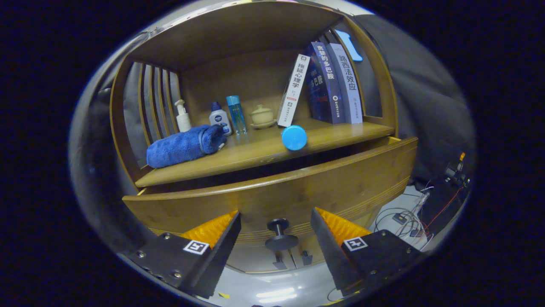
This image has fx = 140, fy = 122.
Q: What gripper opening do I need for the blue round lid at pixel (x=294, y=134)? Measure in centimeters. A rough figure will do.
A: 3
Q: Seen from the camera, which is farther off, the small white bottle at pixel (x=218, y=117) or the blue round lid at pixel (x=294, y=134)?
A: small white bottle
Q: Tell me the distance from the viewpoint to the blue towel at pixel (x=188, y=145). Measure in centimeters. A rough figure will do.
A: 22
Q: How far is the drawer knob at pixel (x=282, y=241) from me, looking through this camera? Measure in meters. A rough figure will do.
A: 0.12
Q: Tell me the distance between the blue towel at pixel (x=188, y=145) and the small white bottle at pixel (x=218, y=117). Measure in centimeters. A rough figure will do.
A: 22
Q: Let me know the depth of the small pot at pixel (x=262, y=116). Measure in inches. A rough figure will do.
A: 15
